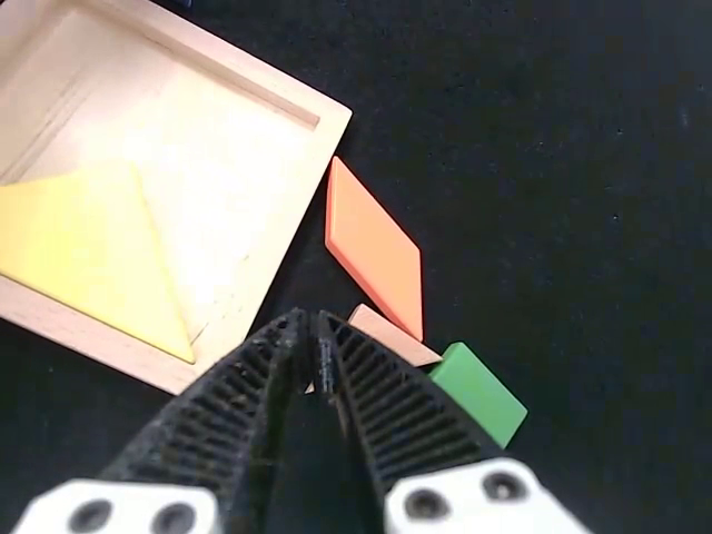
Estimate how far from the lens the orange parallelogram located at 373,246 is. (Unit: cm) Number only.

18.5

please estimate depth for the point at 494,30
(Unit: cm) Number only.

24.8

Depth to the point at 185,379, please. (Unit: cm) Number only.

15.3

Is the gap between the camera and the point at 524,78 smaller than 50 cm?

Yes

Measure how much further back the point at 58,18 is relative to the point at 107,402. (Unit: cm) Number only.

2.9

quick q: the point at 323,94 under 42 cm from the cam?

Yes

